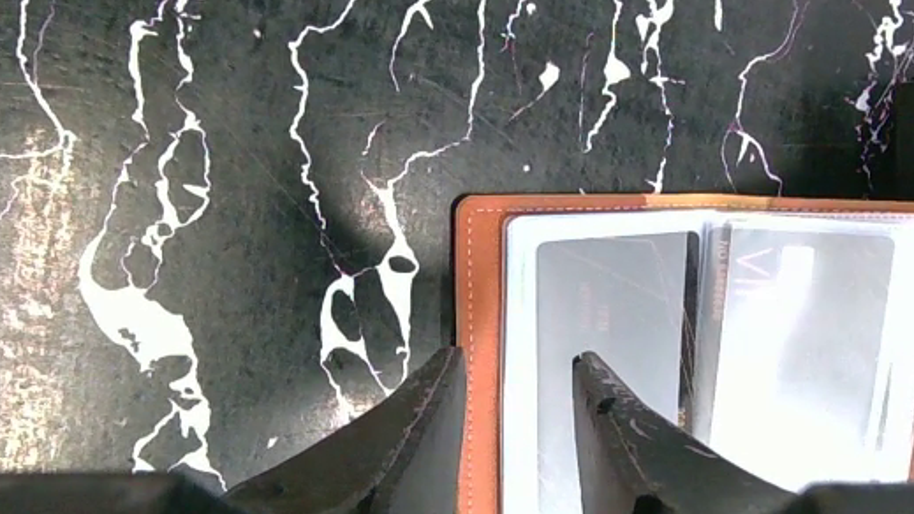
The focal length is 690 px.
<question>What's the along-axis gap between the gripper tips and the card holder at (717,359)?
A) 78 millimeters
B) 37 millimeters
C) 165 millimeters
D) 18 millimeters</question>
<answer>B</answer>
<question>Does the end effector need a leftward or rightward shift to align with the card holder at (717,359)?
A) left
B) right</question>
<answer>B</answer>
